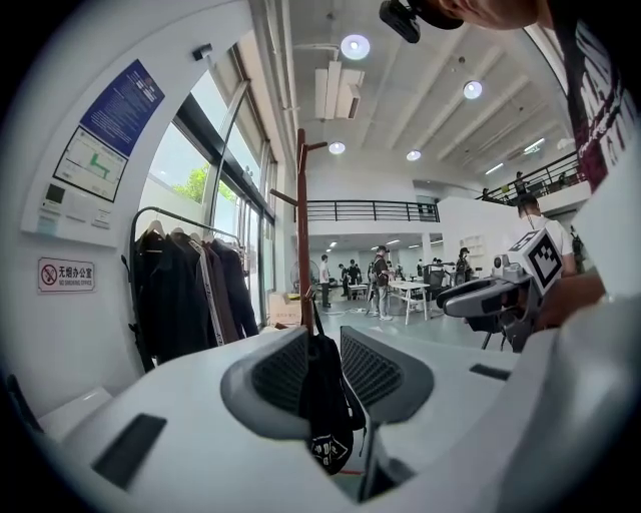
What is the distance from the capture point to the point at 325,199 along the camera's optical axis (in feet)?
16.934

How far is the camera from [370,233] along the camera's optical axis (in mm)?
5086

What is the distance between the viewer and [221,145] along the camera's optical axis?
1.351m

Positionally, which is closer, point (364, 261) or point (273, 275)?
point (273, 275)

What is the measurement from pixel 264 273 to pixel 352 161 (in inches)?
194.97

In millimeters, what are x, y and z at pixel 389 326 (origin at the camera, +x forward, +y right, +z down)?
(2548, 1252, 1343)

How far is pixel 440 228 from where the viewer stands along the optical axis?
5.050m

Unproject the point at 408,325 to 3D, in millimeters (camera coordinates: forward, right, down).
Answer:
(2439, 1591, 1310)

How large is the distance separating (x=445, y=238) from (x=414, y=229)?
134.7 cm

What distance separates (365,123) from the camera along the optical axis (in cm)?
370.3

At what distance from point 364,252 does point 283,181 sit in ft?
12.068

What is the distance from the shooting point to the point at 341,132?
13.447ft

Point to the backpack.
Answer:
[329,406]

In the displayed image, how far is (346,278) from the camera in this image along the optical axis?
5.077 m

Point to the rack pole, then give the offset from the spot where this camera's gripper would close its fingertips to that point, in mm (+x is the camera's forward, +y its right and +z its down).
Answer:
(301, 230), offset (315, -65, -120)

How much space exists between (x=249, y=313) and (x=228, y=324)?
0.656 feet

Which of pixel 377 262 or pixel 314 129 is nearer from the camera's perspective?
pixel 377 262

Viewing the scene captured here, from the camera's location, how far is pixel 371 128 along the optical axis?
4064 millimetres

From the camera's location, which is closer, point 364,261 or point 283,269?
point 283,269
